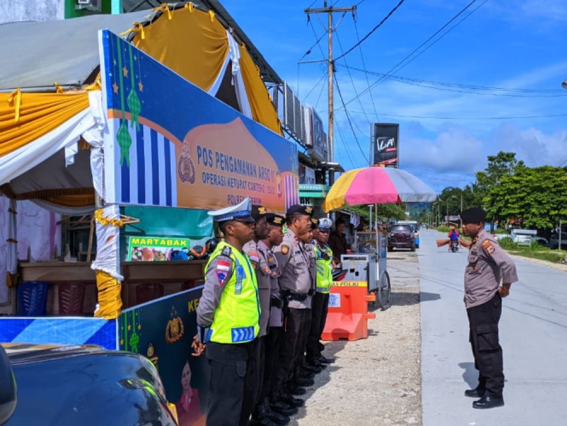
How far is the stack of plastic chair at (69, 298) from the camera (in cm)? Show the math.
Endpoints: (71, 282), (71, 315)
Real size ≈ 32.1 cm
Size in pixels = 315 − 282 = 33 px
Focal length ≈ 550 px
Depth = focal length × real size / size in pixels = 550 × 32.1 / 33 = 535.0 cm
